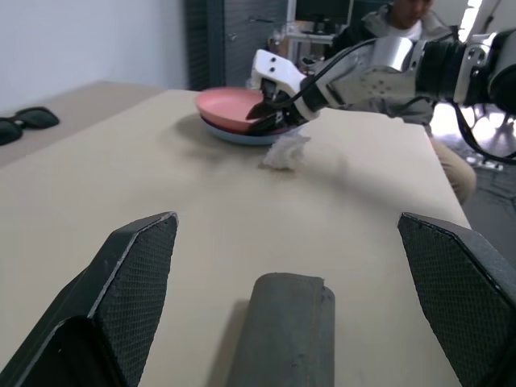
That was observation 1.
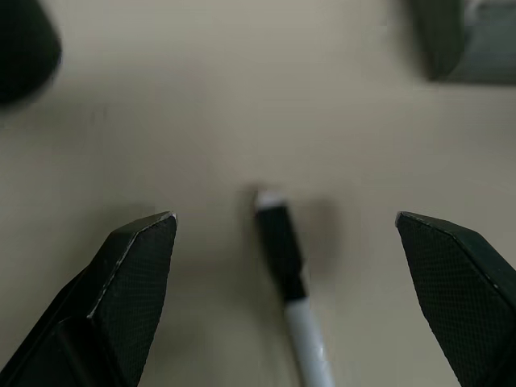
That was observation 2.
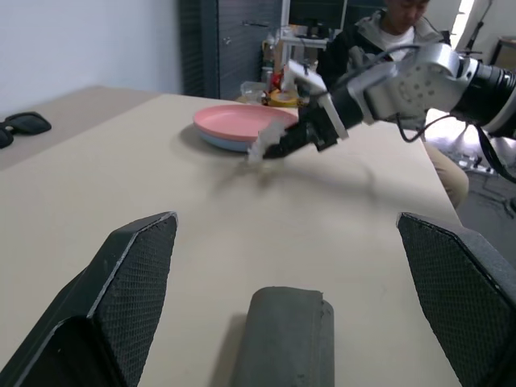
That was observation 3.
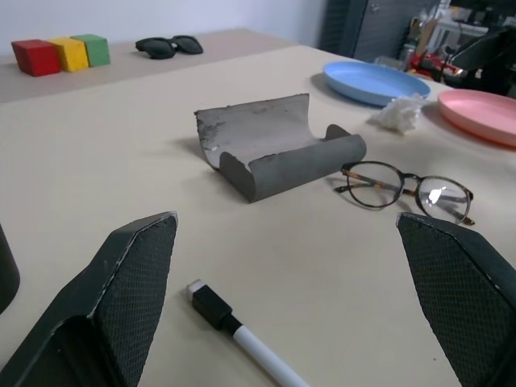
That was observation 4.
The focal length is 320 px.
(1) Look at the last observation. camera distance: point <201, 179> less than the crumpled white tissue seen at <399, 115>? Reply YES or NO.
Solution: YES.
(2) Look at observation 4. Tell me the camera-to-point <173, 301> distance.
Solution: Estimated at 19.0 cm.
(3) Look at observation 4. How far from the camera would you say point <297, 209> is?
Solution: It's about 27.7 cm away.
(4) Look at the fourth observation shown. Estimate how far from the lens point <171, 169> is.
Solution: Close to 30.5 cm.
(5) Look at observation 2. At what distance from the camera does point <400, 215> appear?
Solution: 9.9 cm, roughly.
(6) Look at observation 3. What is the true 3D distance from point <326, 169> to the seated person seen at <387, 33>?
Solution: They're about 106.9 cm apart.
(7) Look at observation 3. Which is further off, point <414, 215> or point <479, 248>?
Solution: point <414, 215>
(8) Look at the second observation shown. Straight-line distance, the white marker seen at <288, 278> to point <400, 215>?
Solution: It's about 4.3 cm.
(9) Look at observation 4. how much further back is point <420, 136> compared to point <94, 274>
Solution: Depth difference is 37.7 cm.
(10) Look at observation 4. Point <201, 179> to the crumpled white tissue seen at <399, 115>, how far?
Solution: Roughly 29.3 cm in a straight line.
